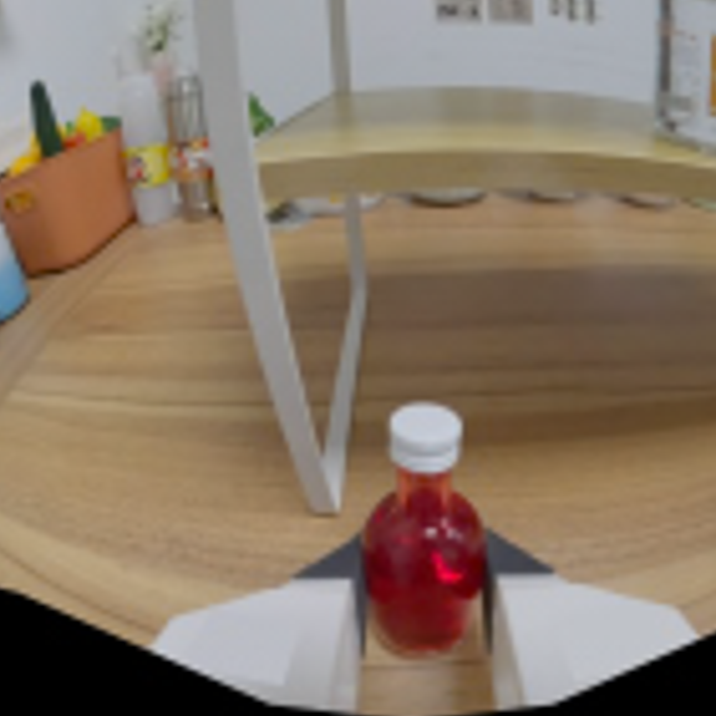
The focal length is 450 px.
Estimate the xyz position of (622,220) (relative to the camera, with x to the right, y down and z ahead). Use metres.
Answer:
(0.309, -0.160, 0.439)

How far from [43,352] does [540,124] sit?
42.8 cm

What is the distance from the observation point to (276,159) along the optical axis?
10.2 cm

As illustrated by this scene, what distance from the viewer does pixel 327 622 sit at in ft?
0.267

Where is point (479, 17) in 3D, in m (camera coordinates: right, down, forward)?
(0.451, -1.369, 1.346)

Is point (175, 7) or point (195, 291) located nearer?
point (195, 291)

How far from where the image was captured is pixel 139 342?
0.334 metres

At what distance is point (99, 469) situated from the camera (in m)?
0.231

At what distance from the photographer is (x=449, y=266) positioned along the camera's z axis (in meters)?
0.381

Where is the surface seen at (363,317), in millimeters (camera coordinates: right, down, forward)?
(3, -30, 326)

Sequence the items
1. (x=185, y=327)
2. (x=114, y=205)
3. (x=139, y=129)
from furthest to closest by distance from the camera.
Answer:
(x=114, y=205) → (x=139, y=129) → (x=185, y=327)

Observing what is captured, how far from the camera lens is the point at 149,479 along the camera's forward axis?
224 millimetres

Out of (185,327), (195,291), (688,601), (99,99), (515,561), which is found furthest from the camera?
(99,99)

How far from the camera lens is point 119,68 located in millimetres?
912

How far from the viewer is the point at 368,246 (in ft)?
1.412

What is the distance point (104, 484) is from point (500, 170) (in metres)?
0.253

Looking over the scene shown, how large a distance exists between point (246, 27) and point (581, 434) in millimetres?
1982

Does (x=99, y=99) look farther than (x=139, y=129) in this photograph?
Yes

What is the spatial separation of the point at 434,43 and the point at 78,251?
162.3 centimetres

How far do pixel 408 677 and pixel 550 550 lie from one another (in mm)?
83

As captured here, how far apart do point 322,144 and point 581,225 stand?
42.4 centimetres

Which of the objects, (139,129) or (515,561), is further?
(139,129)

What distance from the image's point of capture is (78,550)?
0.184 metres
